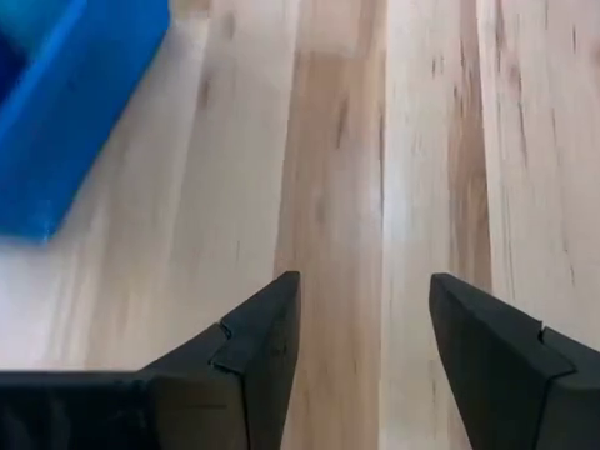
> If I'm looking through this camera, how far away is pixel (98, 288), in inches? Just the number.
6.7
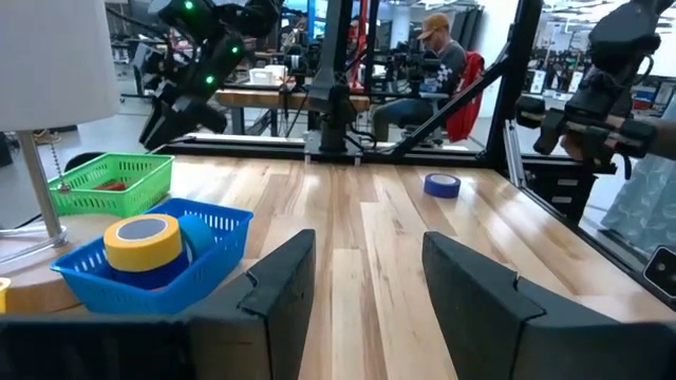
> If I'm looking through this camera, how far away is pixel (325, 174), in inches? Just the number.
26.7
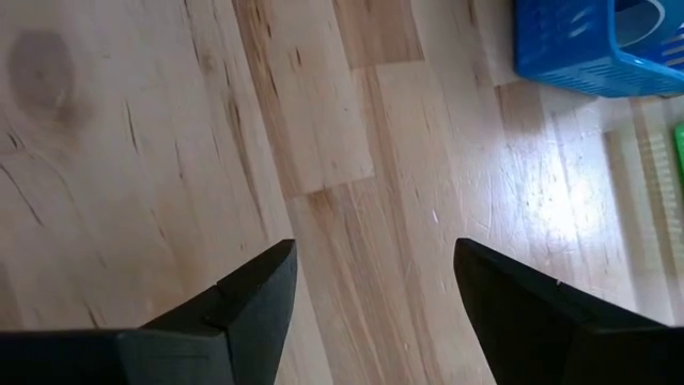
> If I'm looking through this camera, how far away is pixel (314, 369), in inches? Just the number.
5.4
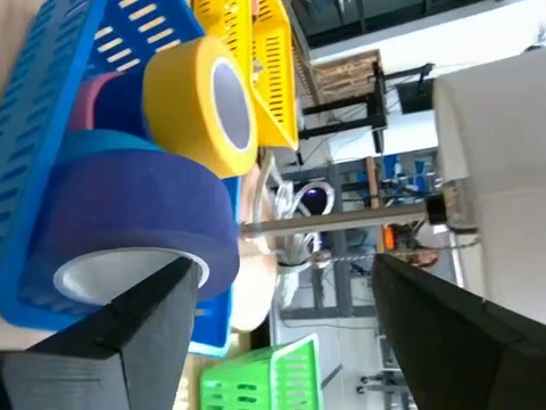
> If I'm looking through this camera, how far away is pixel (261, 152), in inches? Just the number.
14.0
